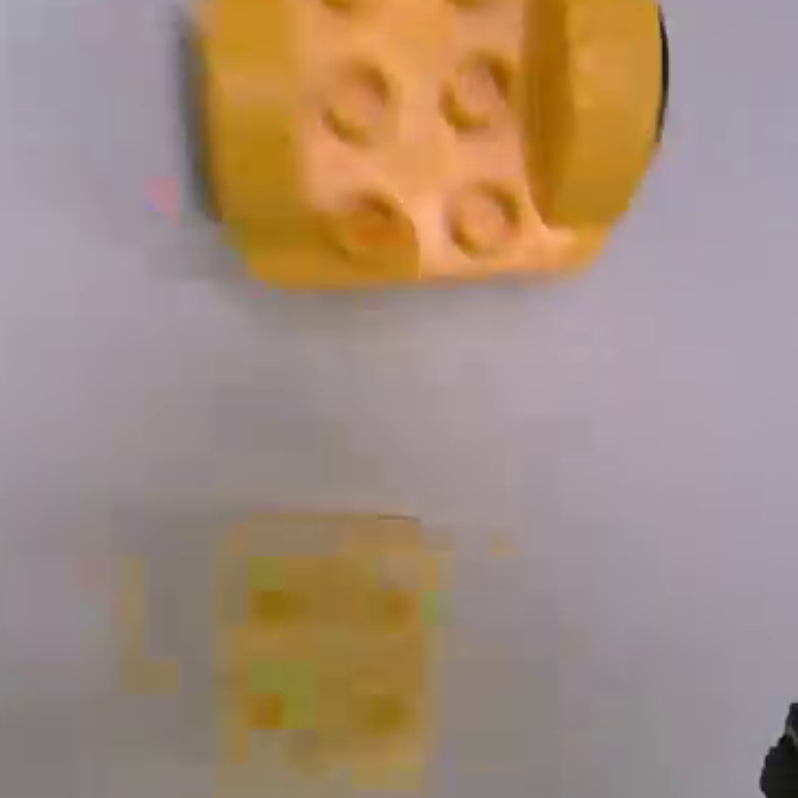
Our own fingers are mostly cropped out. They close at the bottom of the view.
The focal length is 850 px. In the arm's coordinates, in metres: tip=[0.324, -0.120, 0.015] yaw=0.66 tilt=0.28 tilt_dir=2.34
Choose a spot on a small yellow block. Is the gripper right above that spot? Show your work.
Small yellow block: pixel (328, 658)
Going straight down, the gripper lands at: (345, 660)
Error right in the image ≈ -0.002 m
Error up in the image ≈ 0.000 m
Image right, in the arm's axes = (cos(yaw), sin(yaw)) = (cos(0.66), sin(0.66)) = (0.790, 0.613)
Image up, in the arm's axes = (-sin(yaw), cos(yaw)) = (-0.613, 0.790)
Move = error right * image right + error up * image up = -0.002 * (0.790, 0.613) + 0.000 * (-0.613, 0.790) = (-0.002, -0.001) m
Target = tip + move = (0.324, -0.120) + (-0.002, -0.001) = (0.322, -0.121) m
Distance to move = sqrt((-0.002)^2 + (-0.001)^2) = 0.002 m
Lined up (within 0.02 m)? 0.002 < 0.02, so yes
